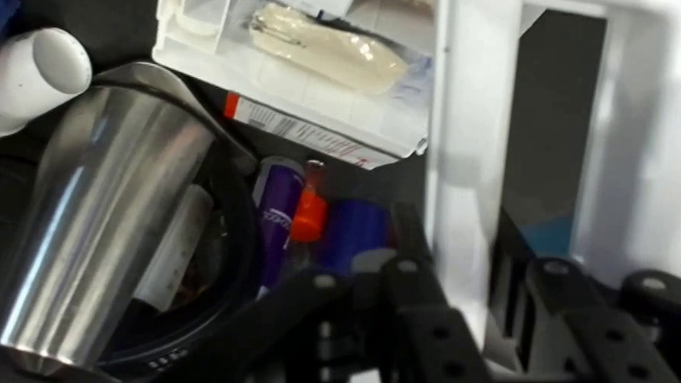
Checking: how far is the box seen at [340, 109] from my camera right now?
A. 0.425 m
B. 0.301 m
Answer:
A.
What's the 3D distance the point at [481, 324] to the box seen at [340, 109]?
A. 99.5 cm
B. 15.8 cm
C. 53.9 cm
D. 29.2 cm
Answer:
D.
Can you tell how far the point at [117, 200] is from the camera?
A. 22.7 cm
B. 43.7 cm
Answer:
B.
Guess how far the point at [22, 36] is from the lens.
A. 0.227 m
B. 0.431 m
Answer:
B.
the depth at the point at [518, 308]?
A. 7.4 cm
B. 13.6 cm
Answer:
B.
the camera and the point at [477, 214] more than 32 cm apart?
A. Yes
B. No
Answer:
B.
